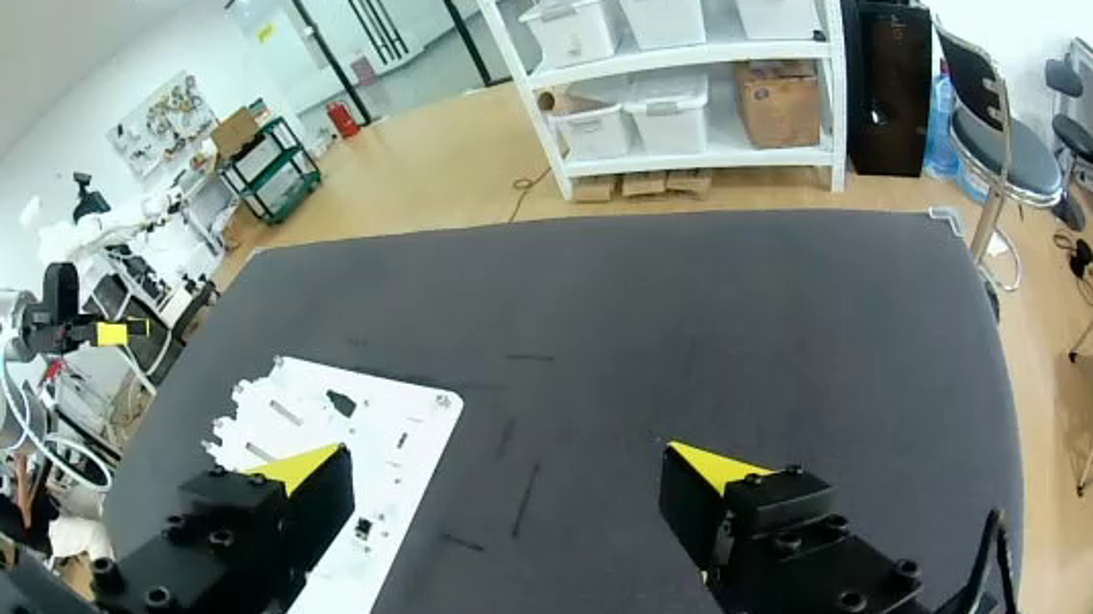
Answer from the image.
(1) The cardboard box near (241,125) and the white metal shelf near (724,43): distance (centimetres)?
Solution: 321.0 cm.
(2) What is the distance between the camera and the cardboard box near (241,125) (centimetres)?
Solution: 257.6 cm.
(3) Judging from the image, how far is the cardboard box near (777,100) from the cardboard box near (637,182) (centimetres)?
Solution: 61.9 cm.
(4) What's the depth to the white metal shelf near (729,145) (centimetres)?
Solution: 130.5 cm.
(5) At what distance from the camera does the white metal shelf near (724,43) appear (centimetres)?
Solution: 101.2 cm.
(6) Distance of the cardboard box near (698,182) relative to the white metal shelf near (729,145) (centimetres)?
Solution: 17.7 cm.
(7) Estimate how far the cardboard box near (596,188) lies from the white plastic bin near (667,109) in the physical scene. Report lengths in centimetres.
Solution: 45.5 cm.
